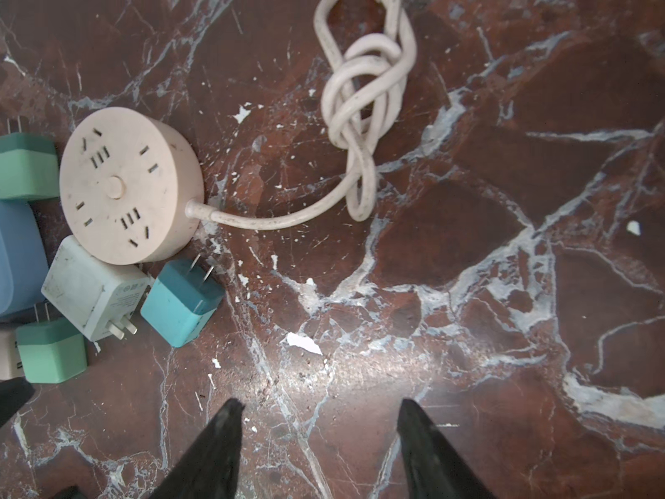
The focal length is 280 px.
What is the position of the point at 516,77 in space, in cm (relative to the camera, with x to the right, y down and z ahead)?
(10.4, -9.2, 16.7)

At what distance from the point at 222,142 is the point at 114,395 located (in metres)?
0.226

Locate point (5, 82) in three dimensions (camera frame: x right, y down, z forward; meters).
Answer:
(-0.289, -0.139, 0.232)

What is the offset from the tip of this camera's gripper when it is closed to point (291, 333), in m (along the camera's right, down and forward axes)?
(-0.024, 0.006, 0.108)

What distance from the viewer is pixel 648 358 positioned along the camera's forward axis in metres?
0.166

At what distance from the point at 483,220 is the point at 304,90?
0.138m

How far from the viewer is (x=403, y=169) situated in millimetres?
181

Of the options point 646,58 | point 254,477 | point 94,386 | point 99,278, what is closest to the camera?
point 646,58

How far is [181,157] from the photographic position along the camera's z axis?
0.184m

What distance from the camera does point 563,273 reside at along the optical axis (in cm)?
17.0

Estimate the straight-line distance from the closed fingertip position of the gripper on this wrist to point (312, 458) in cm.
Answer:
14.7

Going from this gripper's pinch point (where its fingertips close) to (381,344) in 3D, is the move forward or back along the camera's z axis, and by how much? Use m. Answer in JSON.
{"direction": "forward", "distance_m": 0.097}

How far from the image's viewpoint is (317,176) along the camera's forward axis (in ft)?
0.625

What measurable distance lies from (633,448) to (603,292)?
3.37 inches

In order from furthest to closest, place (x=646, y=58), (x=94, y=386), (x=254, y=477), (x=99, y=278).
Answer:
(x=94, y=386) → (x=254, y=477) → (x=99, y=278) → (x=646, y=58)

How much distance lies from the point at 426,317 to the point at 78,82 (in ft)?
1.046

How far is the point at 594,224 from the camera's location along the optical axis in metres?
0.166

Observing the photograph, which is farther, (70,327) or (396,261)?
(70,327)

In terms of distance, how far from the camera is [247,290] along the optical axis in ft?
0.675

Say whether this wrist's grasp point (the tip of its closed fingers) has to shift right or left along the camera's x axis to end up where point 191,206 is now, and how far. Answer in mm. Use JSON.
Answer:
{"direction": "left", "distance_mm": 91}

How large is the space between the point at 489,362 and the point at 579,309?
0.057 m

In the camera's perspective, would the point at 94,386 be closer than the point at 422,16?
No

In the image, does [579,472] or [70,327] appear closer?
[579,472]

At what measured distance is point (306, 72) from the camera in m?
0.187

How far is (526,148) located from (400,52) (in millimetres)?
88

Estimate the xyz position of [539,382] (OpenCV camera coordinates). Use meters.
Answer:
(0.124, 0.075, 0.176)

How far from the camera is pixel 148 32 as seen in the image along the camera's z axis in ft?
0.670
